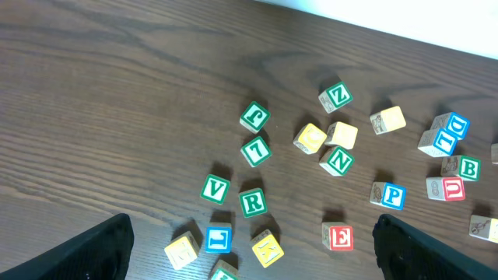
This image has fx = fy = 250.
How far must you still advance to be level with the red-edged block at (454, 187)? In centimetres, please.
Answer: 20.7 centimetres in the pointing direction.
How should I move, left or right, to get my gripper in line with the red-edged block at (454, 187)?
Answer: The red-edged block at (454, 187)? right.
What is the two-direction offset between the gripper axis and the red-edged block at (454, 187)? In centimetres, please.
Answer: You'd move 27.7 centimetres right and 13.6 centimetres down.
